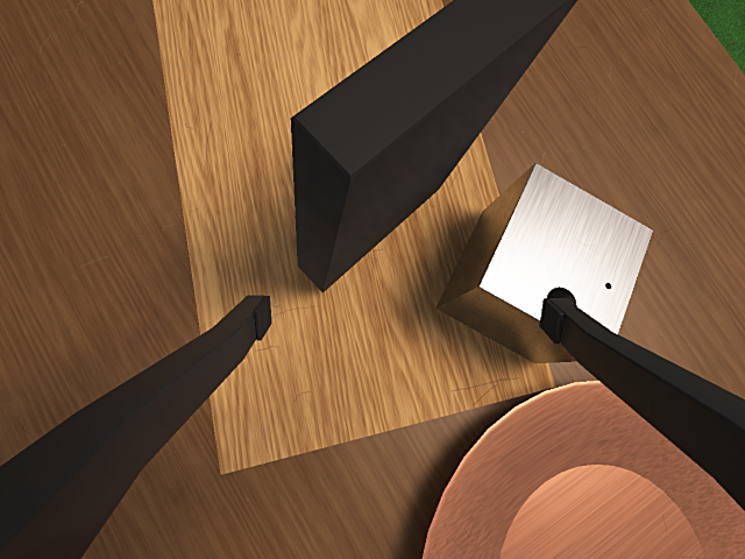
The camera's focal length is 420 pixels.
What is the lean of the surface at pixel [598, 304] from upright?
90 degrees
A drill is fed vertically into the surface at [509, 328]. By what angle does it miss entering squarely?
90 degrees
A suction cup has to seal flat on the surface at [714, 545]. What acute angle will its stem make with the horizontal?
73 degrees
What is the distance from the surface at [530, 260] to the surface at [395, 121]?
13.6 centimetres
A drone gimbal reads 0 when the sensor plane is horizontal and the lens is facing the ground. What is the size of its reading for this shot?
16 degrees
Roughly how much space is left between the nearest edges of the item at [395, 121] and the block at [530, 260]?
3.7 centimetres
